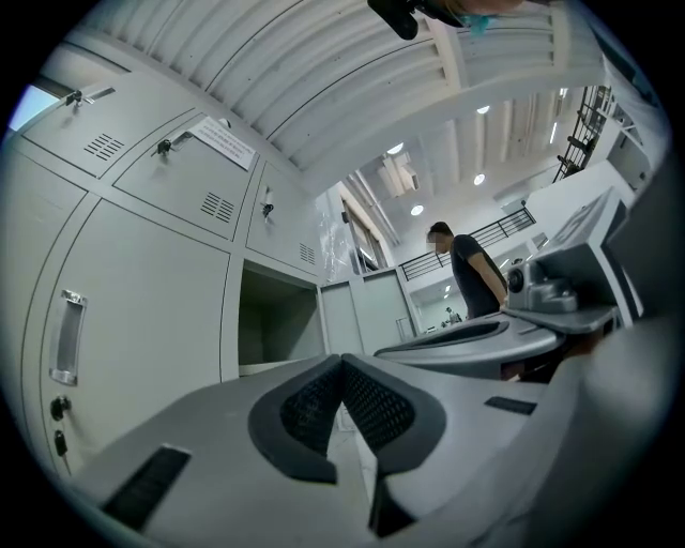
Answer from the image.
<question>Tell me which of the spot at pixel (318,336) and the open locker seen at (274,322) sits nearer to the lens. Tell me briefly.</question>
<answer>It's the spot at pixel (318,336).</answer>
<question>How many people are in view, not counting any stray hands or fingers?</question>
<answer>Just one</answer>
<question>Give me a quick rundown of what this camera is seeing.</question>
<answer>A fisheye view past a gray gripper with black textured pads shows light gray metal lockers on the left, a person in a dark T-shirt beside some gray equipment on the right, and a white ribbed ceiling overhead.</answer>
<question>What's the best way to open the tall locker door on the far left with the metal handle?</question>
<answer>Make sure it's unlocked, then grip the recessed metal handle and pull gently, keeping clear of the keys hanging below it.</answer>
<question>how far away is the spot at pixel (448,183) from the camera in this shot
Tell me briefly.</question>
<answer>The depth is 4.56 m.</answer>
